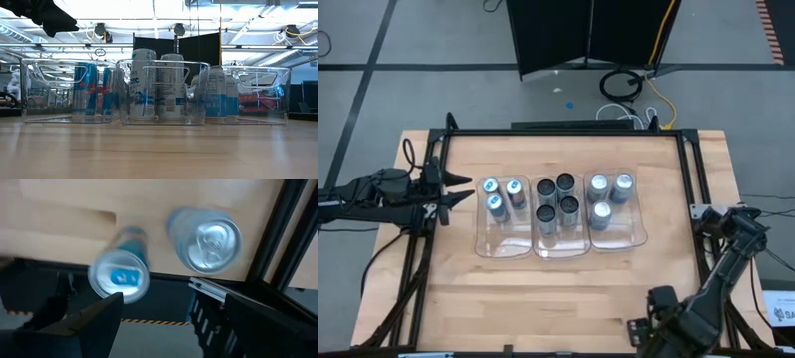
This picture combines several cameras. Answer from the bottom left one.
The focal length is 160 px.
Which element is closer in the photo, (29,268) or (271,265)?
(29,268)

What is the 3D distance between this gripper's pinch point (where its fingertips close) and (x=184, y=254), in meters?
0.061

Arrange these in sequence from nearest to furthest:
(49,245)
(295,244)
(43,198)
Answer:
(43,198) → (49,245) → (295,244)

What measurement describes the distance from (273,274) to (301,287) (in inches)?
3.15

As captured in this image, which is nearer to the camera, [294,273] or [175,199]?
[175,199]

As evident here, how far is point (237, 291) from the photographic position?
1.060ft

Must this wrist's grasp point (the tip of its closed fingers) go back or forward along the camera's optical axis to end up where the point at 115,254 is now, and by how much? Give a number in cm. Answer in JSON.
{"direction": "forward", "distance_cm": 2.9}

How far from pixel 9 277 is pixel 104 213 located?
0.577ft

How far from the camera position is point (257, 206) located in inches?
10.52

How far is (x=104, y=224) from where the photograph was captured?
25.6 cm

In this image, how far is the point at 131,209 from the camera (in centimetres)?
25.0

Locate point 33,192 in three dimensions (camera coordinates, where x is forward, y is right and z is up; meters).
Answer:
(0.228, -0.181, 0.111)

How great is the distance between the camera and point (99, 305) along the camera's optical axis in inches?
3.25

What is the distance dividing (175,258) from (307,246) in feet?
0.802

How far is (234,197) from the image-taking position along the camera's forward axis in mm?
257

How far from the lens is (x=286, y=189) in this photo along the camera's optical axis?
0.254m

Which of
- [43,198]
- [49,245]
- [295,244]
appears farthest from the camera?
[295,244]

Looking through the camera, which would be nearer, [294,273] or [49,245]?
[49,245]

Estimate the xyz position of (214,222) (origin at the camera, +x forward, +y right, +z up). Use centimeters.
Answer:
(14.7, 5.1, 4.4)

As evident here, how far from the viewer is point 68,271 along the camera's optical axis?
0.920ft

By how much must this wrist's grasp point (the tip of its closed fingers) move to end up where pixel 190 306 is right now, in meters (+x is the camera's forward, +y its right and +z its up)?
(0.230, 0.055, -0.058)

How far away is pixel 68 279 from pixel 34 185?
14.9 centimetres

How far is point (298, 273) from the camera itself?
323 millimetres

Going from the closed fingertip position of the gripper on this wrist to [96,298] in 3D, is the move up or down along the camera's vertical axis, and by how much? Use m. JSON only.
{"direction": "down", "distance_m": 0.038}

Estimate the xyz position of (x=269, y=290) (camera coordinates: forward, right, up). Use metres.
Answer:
(0.264, 0.182, -0.035)

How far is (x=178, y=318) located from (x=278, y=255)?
0.762ft

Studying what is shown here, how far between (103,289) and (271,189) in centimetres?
29.7
